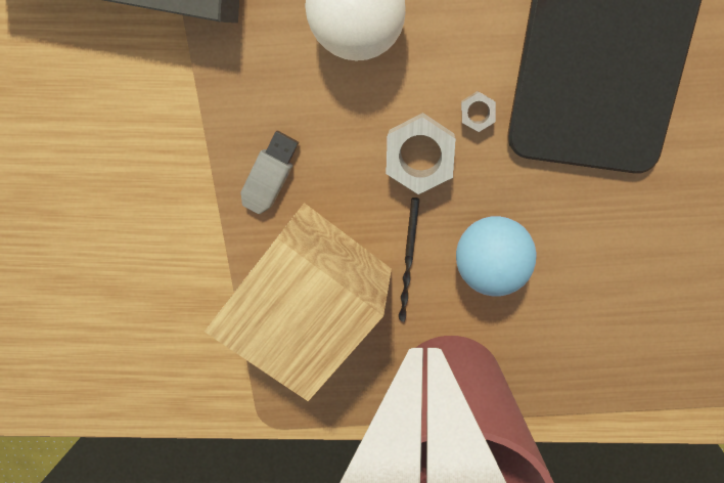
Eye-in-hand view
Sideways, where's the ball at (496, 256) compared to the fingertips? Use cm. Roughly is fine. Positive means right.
3
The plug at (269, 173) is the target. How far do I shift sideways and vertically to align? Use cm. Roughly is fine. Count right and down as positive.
-8, 0
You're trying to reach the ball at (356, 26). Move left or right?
left
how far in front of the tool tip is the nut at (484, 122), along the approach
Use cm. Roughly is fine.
18
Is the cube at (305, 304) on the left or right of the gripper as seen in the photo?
left
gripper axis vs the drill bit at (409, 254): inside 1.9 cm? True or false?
False
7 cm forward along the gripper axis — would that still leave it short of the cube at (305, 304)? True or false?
True
